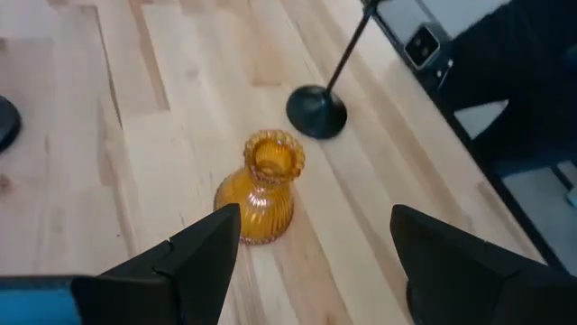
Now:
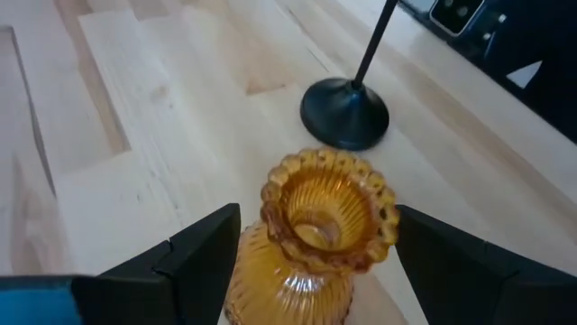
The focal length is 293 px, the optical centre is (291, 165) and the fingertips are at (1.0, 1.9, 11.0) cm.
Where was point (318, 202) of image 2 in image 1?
[274, 158]
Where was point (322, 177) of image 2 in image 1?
[275, 144]
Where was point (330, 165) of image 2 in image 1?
[279, 139]
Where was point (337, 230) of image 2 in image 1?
[280, 170]
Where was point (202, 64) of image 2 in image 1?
[224, 57]
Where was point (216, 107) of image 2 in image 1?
[229, 91]
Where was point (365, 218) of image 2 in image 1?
[292, 164]
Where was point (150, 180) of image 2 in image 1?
[180, 131]
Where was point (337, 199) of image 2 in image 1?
[283, 158]
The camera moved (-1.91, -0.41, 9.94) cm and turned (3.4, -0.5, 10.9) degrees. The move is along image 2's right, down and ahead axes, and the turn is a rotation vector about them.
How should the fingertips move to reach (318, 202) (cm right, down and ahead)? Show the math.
Same point in image 1: (274, 158)
Lens distortion: small
Without the rotation = (274, 158) rotated by (-3.4, 0.5, -10.9) degrees = (277, 178)
Parallax in x = 277 - 318 = -41 px
Pixels from centre = 277 - 291 = -14 px
Depth = (focal length * move right - pixels from centre * move ahead) / parallax = (293 * (-1.91) - (-14) * 9.94) / (-41) = (-559.63 - (-139.16)) / (-41) = -420.47 / (-41) = 10.3 cm
Right of the camera = (x - centre x) * depth / focal length = (318 - 291) * 10.3 / 293 = 0.9 cm
Down from the camera = (y - centre y) * depth / focal length = (202 - 165) * 10.3 / 293 = 1.3 cm
Offset = (right, down, depth) - fingertips = (0.9, 1.3, 10.3) - (1.0, 1.9, 11.0) = (-0.1, -0.6, -0.7) cm
Would closing now pinch that exact spot? yes
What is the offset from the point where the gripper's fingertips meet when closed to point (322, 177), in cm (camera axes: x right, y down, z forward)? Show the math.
Same point in image 1: (275, 144)
Lens distortion: small
Without the rotation = (275, 144) rotated by (-3.4, 0.5, -10.9) degrees = (276, 164)
Parallax in x = 276 - 322 = -46 px
Pixels from centre = 276 - 291 = -15 px
Depth = (focal length * move right - pixels from centre * move ahead) / parallax = (293 * (-1.91) - (-15) * 9.94) / (-46) = (-559.63 - (-149.1)) / (-46) = -410.53 / (-46) = 8.9 cm
Right of the camera = (x - centre x) * depth / focal length = (322 - 291) * 8.9 / 293 = 0.9 cm
Down from the camera = (y - centre y) * depth / focal length = (177 - 165) * 8.9 / 293 = 0.4 cm
Offset = (right, down, depth) - fingertips = (0.9, 0.4, 8.9) - (1.0, 1.9, 11.0) = (-0.1, -1.5, -2.1) cm
Would closing now pinch that exact spot? no
